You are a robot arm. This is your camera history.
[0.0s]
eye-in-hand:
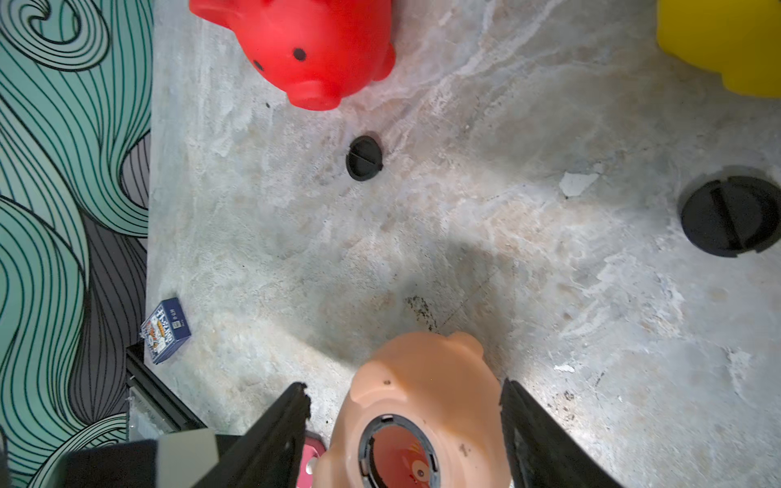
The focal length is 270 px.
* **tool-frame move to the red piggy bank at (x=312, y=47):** left: 5.2 cm / up: 11.1 cm / forward: 13.1 cm
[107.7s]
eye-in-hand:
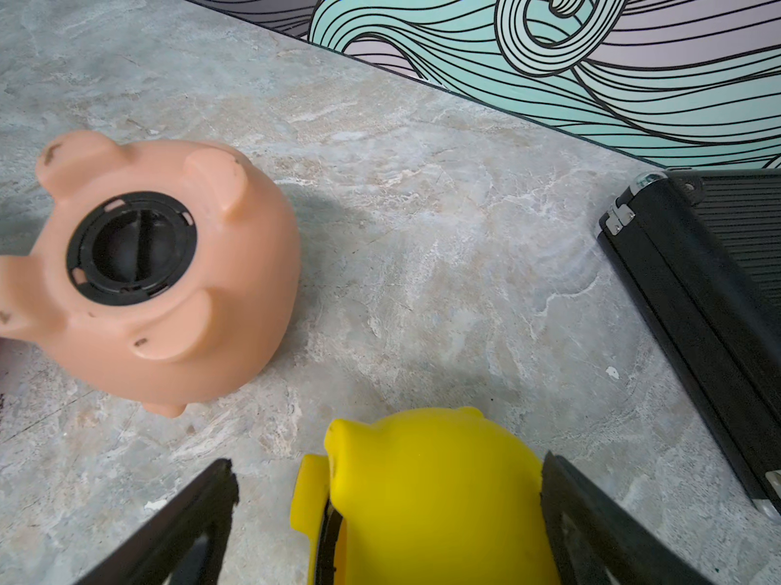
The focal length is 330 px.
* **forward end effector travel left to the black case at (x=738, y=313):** 10.5 cm
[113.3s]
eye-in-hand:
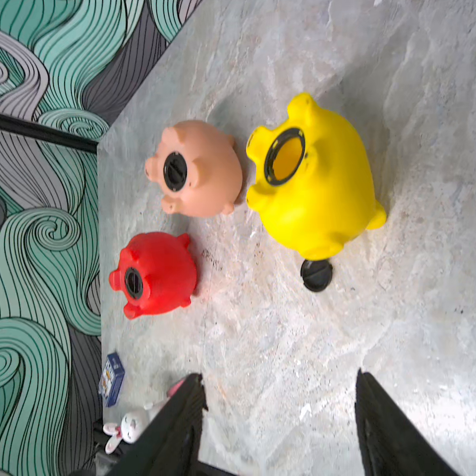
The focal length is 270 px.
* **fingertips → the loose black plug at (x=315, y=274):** 19.9 cm
